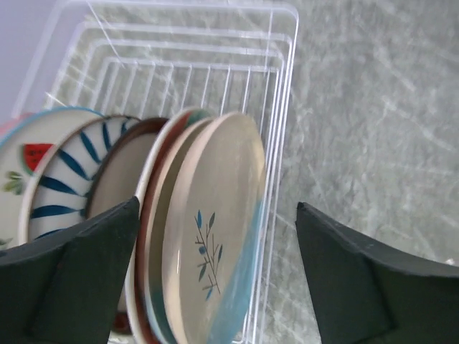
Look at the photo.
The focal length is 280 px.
How far forward must the end effector still travel before its fingertips draw even with the plates seen at (209, 236), in inches? 0.6
Which direction and how far sideways to align the fingertips with the plates seen at (209, 236), in inches? Count right as positive. -0.4
